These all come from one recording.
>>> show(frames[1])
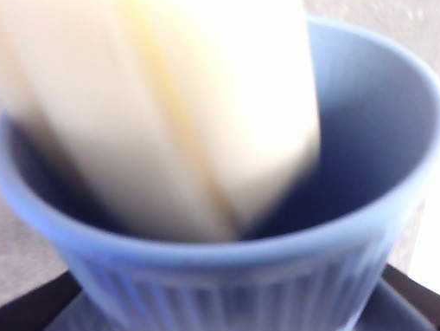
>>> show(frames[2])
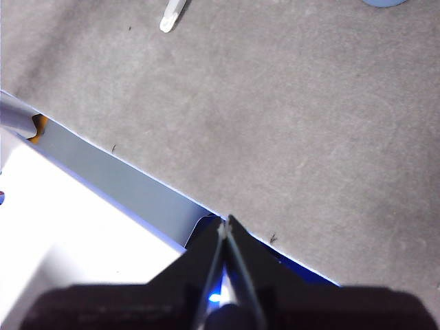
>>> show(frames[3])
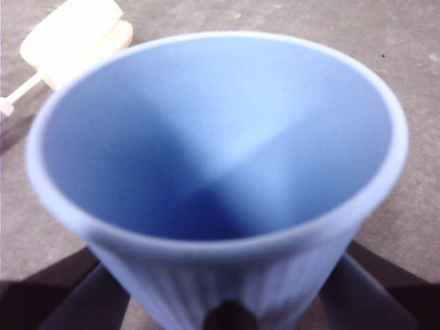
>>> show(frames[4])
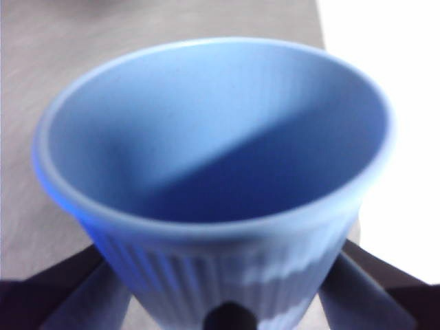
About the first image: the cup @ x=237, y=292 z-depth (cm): 6.0
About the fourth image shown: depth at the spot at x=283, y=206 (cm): 12.2
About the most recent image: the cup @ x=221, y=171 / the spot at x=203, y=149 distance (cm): 1.3
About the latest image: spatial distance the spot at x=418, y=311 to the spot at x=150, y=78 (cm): 9.2
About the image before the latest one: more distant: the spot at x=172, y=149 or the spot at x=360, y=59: spot at x=360, y=59
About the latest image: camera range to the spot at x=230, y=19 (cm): 39.2
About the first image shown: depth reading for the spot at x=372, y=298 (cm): 11.1
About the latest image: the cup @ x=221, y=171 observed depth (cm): 12.7
